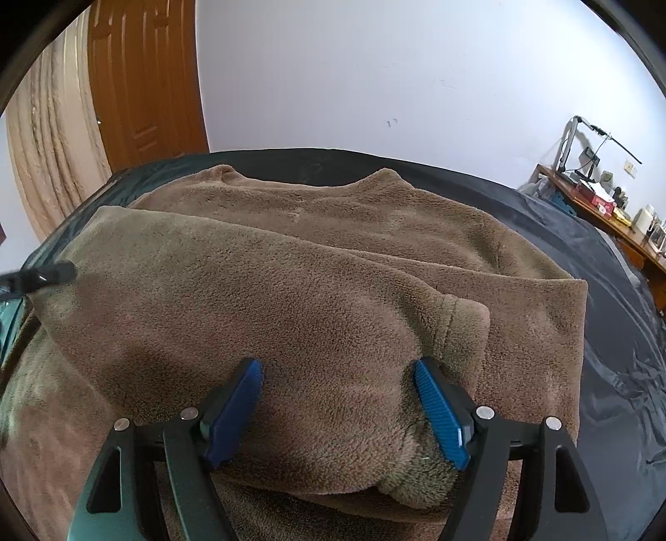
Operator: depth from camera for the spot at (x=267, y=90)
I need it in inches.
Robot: roughly 43.7 in
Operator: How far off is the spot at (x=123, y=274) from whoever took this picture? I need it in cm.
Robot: roughly 13.4 cm
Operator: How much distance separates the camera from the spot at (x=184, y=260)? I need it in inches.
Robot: roughly 5.5 in
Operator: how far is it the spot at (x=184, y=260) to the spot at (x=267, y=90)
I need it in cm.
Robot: roughly 154.5 cm
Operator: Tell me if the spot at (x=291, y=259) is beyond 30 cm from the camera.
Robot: no
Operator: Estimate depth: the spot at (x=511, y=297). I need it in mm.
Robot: roughly 143 mm
